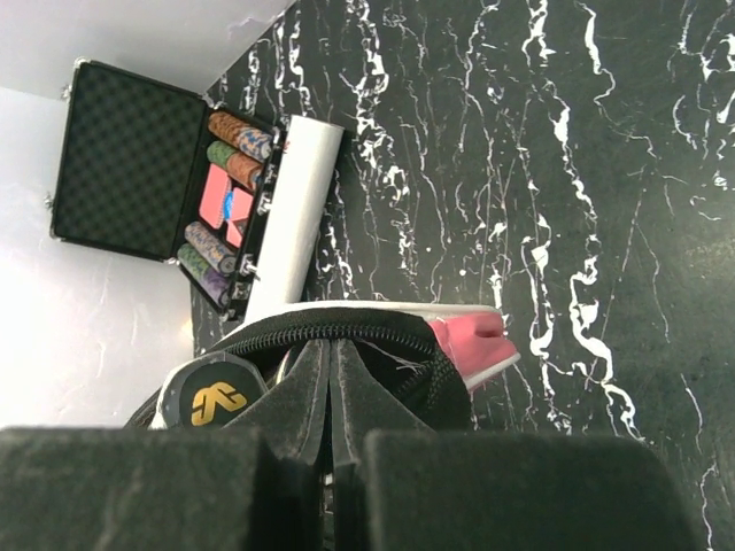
Which one is closer to the lens, point <89, 273> or point <733, 490>, in this image?
[1] point <733, 490>
[2] point <89, 273>
[1] point <733, 490>

How much distance lies between point <22, 401> and point <61, 375>, point to point?
[1] 0.066m
[2] 0.036m
[1] 0.066m

Could you estimate how much farther point <394, 172> is from the camera than point <725, 155>?
[1] 0.212m
[2] 0.461m
[1] 0.212m

What's nearer the camera in this picture, point <22, 401> or point <300, 338>?
[1] point <300, 338>
[2] point <22, 401>
[1] point <300, 338>

